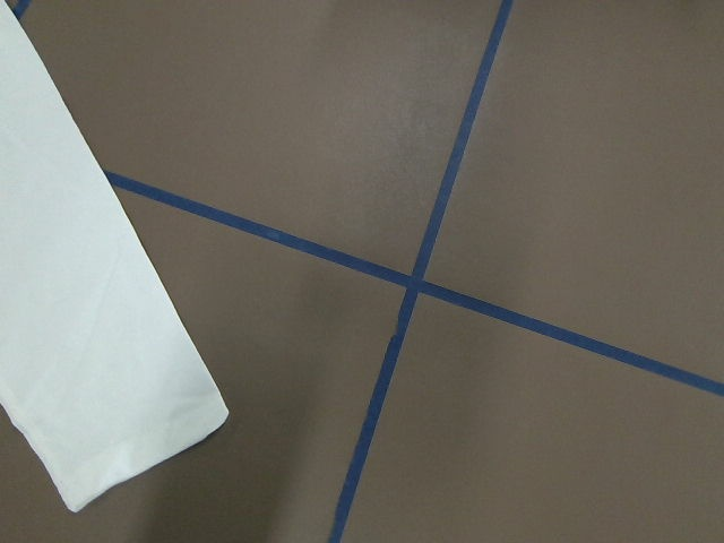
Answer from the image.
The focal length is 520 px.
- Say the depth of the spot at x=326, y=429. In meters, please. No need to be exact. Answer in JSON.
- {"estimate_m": 0.39}
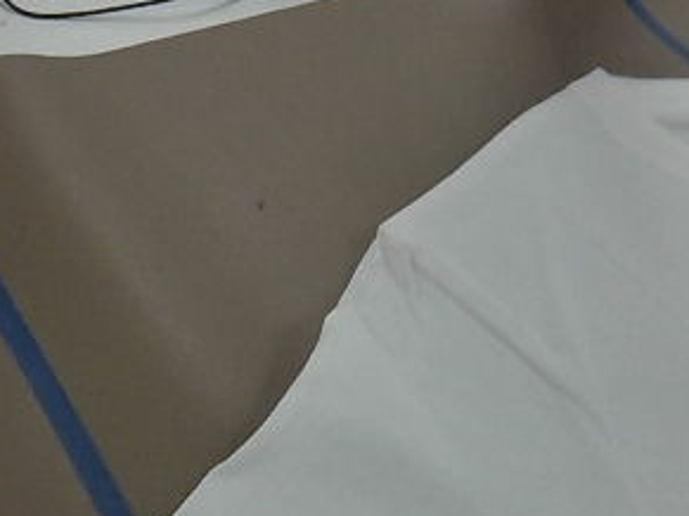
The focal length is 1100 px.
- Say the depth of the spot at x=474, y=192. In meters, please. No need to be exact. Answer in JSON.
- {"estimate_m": 0.50}
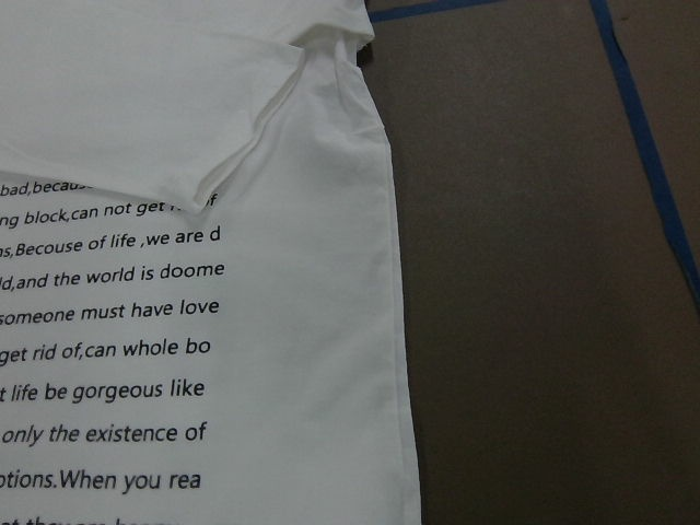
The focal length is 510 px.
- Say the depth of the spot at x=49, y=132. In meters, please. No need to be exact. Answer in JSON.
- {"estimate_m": 0.35}
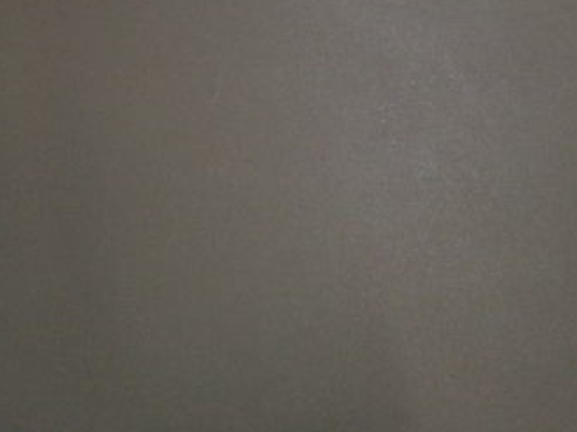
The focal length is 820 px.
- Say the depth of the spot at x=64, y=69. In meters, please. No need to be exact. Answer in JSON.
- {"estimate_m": 0.33}
